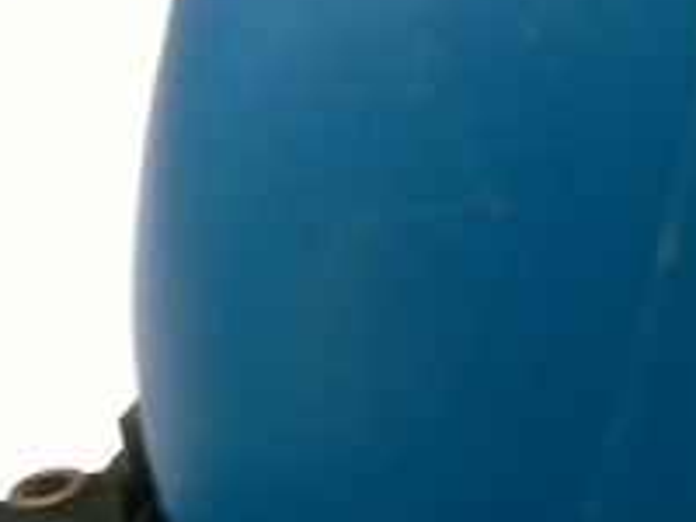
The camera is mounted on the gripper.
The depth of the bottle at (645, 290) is 4.8 centimetres.
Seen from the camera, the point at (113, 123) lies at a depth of 25.9 centimetres.
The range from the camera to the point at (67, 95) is 26.7 centimetres.
